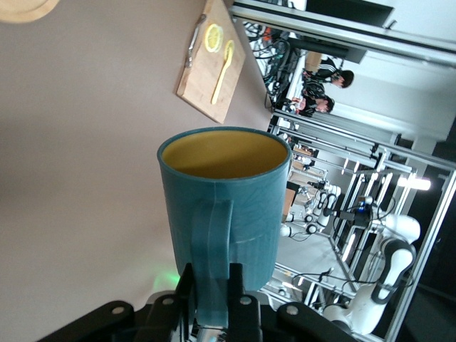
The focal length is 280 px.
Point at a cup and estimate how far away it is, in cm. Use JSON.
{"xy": [214, 214], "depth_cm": 12.4}
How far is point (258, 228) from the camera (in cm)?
14.3
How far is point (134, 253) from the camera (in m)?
0.664
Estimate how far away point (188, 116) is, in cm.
68.9
